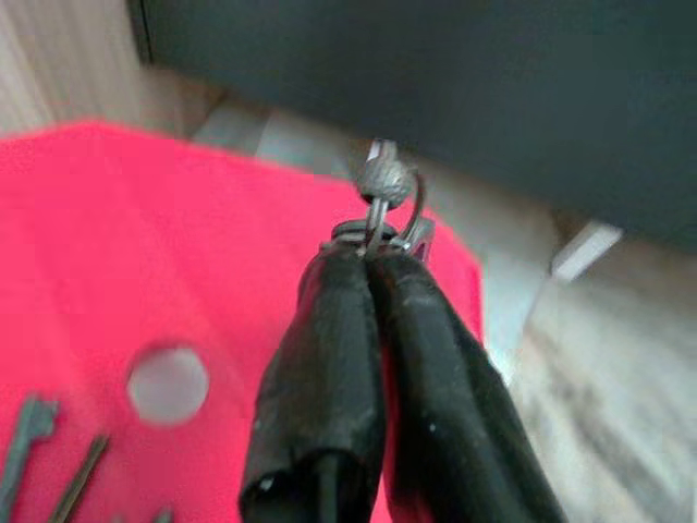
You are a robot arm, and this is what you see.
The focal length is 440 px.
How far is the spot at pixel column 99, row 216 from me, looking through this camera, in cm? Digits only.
19.7

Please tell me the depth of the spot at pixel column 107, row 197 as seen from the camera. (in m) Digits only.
0.203

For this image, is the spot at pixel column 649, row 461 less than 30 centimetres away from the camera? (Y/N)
N.

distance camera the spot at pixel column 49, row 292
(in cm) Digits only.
17.3

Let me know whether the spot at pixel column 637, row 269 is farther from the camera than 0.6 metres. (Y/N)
Y.

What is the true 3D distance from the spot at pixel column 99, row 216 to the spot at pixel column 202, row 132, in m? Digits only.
0.728

